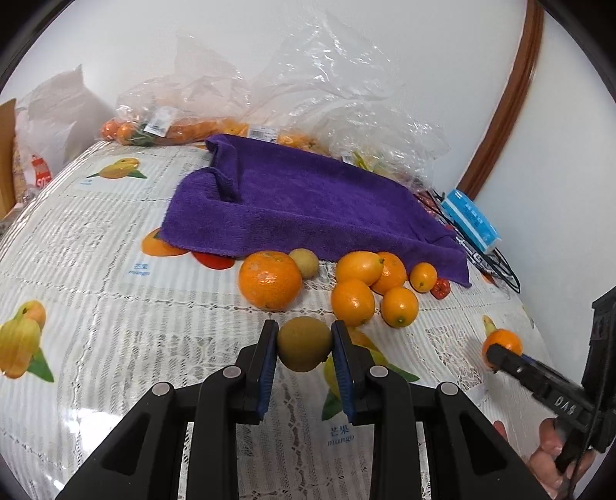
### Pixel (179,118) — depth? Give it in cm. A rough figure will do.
27 centimeters

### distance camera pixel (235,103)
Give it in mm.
261 millimeters

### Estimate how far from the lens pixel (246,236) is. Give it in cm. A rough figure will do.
18 centimeters

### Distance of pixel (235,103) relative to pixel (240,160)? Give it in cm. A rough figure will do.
9 centimeters

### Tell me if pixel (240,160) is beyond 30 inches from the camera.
No

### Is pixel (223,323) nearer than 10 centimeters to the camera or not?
No

